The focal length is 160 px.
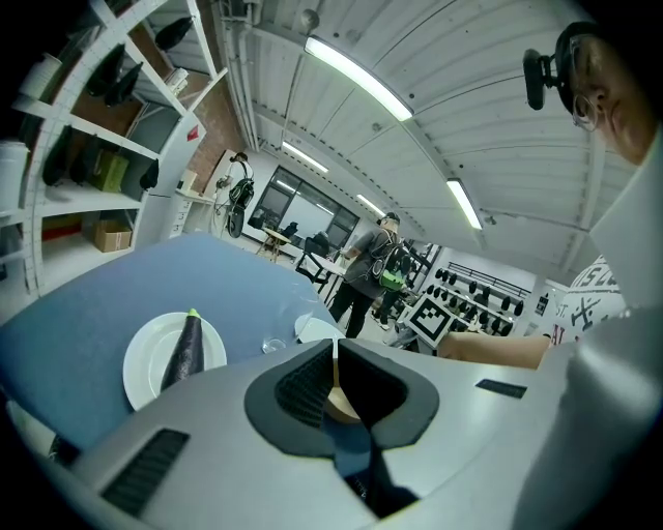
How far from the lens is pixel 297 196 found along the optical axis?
182.81 inches

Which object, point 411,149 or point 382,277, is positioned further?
point 411,149

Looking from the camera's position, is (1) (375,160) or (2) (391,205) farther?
(2) (391,205)

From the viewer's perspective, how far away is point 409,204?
3.551 meters

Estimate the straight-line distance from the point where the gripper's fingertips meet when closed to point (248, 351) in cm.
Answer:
20.1

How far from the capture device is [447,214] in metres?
2.926

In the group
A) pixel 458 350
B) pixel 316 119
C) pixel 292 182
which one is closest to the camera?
pixel 458 350

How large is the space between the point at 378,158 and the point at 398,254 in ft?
7.334

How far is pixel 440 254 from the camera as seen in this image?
5.402 m

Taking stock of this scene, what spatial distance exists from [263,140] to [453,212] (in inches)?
205.63

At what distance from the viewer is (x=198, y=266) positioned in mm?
346

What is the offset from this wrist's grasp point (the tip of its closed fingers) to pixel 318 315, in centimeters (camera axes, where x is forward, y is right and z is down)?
(37.8, -5.2, 11.5)

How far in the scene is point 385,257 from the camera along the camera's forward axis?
1.393m

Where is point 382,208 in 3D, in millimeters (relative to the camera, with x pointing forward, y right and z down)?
(4255, 1458, -1575)

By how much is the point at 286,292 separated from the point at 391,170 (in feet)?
10.426

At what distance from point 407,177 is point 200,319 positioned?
340.9 centimetres

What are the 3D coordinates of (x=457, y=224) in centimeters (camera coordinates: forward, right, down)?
(296.1, 285.6, -89.3)

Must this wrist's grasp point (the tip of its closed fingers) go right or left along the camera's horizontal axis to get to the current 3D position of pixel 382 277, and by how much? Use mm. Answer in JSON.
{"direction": "right", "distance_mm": 454}

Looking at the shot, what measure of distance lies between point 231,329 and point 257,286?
0.222 m

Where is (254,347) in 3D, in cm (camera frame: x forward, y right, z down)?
(23.3, -13.3, 14.5)

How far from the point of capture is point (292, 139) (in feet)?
10.032

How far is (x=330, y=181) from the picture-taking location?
4.679 m

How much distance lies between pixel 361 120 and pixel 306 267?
7.898ft

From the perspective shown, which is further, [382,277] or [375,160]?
[375,160]

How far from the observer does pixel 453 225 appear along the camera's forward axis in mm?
3101

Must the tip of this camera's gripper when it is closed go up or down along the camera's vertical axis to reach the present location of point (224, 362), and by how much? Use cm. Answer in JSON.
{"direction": "down", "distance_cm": 7.7}

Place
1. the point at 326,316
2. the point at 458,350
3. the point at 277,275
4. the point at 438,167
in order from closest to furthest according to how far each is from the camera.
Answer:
1. the point at 458,350
2. the point at 326,316
3. the point at 277,275
4. the point at 438,167
